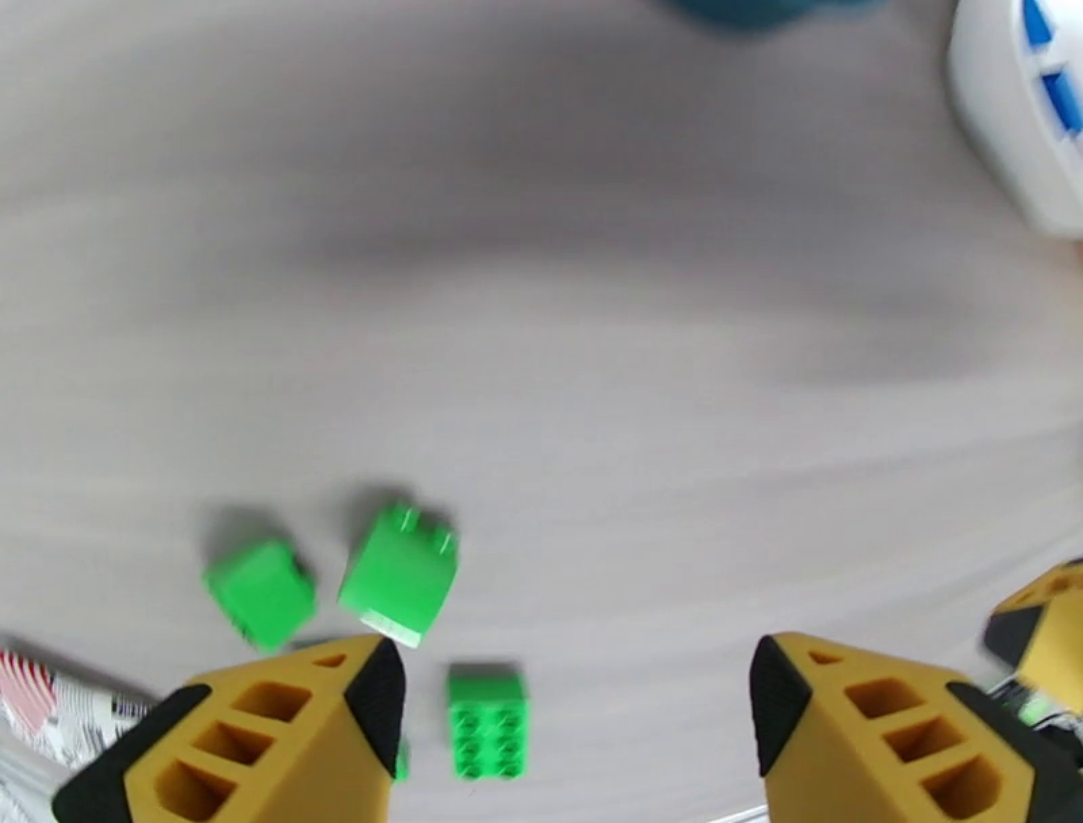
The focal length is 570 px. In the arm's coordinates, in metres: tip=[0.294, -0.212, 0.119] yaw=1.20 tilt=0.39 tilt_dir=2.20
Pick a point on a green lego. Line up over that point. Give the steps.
Green lego: pixel (257, 584)
Where the gripper would land: (492, 492)
Gap right in the image ~ -0.085 m
Gap up in the image ~ -0.025 m
Image right, in the arm's axes = (cos(yaw), sin(yaw)) = (cos(1.20), sin(1.20)) = (0.362, 0.932)
Image up, in the arm's axes = (-sin(yaw), cos(yaw)) = (-0.932, 0.362)
Move = gap right * image right + gap up * image up = -0.085 * (0.362, 0.932) + (-0.025) * (-0.932, 0.362) = (-0.007, -0.088) m
New position = tip + move = (0.294, -0.212) + (-0.007, -0.088) = (0.287, -0.300) m
Length of the move = sqrt((-0.007)**2 + (-0.088)**2) = 0.088 m
Lined up before moving (within 0.02 m)? 0.088 >= 0.02, so no
